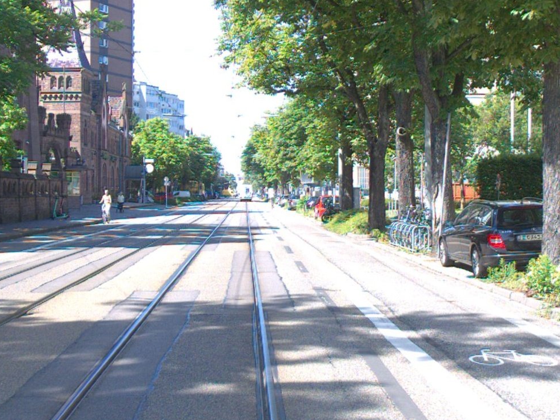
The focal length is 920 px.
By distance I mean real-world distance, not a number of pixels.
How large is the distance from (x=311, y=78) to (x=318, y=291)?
81.9 feet

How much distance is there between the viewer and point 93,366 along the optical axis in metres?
8.03

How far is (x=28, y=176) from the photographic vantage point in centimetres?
4611

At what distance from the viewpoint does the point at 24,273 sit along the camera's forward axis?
17276 mm

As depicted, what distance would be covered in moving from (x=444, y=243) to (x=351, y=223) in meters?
16.9

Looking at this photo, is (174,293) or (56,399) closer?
(56,399)

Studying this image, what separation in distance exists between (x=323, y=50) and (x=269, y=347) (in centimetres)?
2843

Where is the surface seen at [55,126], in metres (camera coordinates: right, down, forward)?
(-18.86, -6.66, 76.90)

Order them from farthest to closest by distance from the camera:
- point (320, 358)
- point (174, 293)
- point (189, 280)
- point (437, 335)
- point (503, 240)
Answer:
point (503, 240)
point (189, 280)
point (174, 293)
point (437, 335)
point (320, 358)

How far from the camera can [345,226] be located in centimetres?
3836

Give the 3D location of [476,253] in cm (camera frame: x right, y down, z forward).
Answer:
(387, 81, 1820)

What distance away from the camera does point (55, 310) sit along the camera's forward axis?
38.3 feet

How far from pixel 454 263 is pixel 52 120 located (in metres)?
61.1

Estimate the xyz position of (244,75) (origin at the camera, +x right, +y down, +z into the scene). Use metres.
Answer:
(-1.45, -5.34, 38.19)

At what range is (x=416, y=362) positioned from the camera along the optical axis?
27.9 ft

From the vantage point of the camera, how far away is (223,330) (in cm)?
1024

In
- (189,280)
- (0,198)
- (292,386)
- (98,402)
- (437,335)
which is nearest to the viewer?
(98,402)

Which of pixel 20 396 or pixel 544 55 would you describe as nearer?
pixel 20 396

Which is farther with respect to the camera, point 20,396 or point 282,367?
point 282,367

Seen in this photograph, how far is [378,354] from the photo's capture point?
891cm

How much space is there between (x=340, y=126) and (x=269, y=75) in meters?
5.07

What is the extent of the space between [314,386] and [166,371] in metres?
1.39

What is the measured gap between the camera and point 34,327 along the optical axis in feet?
33.9
